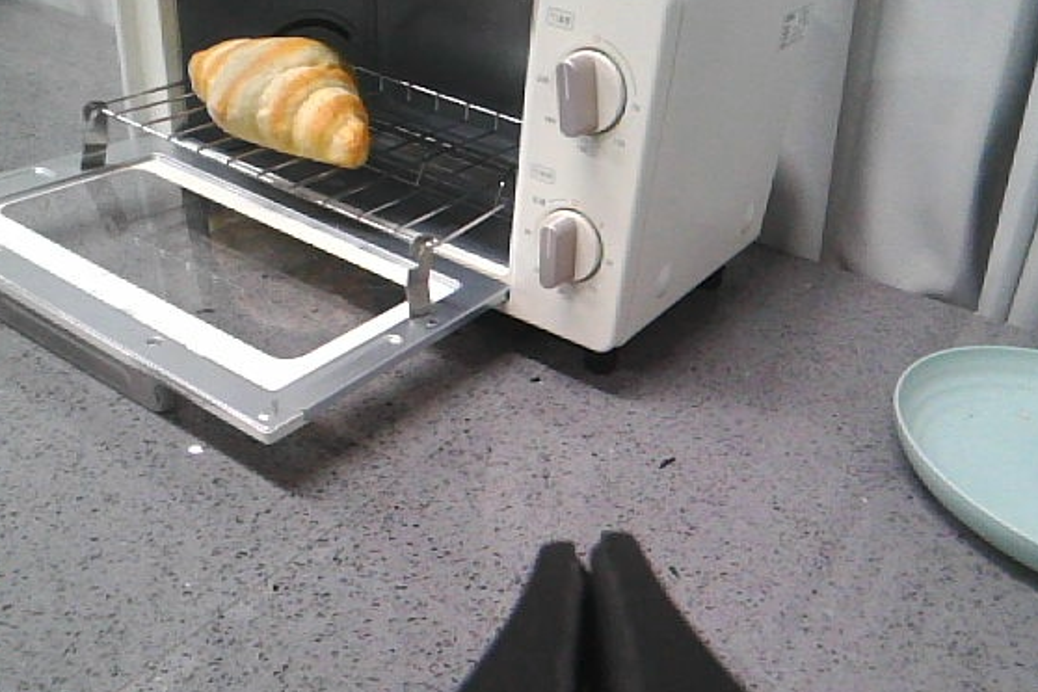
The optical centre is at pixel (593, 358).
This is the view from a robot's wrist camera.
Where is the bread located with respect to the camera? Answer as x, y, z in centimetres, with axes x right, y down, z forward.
(-16.2, -13.8, 47.7)
